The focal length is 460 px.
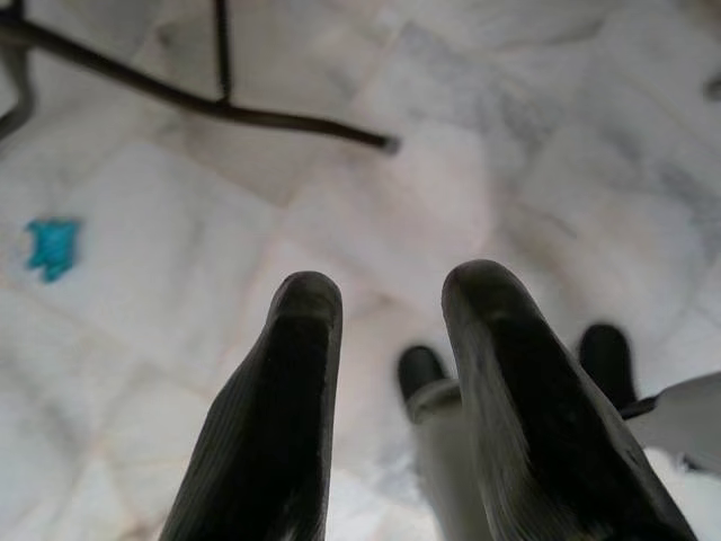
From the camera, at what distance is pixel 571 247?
2.147 ft

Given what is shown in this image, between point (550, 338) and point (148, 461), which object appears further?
point (148, 461)

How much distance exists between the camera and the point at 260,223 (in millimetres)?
690

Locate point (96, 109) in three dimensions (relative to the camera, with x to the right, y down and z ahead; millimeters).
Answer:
(-444, -267, 760)

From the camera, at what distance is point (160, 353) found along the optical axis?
694 millimetres

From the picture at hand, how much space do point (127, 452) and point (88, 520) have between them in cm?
11.8

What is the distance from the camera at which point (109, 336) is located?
27.54 inches

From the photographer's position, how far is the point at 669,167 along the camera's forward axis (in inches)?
25.75

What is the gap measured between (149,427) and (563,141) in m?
0.74

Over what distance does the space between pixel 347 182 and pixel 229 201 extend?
0.18 metres

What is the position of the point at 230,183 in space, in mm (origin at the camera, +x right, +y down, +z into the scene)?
(-202, -132, 698)

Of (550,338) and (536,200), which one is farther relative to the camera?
(536,200)

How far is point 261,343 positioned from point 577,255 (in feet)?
2.15

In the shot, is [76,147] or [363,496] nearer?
[363,496]

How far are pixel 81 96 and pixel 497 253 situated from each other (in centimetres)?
72.4

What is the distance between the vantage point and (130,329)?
69.8 centimetres

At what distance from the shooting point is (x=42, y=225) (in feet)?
2.37

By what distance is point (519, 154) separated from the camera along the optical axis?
66.3cm

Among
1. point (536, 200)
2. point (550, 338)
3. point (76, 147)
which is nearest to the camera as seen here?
point (550, 338)

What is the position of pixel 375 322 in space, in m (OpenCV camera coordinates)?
(0.018, 0.077, 0.670)

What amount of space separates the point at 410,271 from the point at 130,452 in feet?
1.65

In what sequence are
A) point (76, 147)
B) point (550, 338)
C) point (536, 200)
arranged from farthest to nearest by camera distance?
1. point (76, 147)
2. point (536, 200)
3. point (550, 338)

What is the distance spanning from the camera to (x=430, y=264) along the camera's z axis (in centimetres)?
66.7
